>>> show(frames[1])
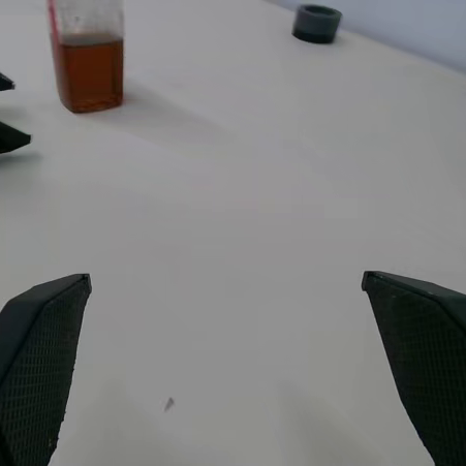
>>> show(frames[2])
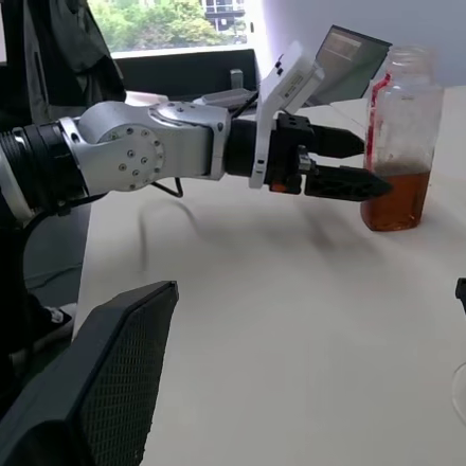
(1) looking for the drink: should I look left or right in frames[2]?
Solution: Right.
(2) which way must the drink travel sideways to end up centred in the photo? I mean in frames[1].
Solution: Right.
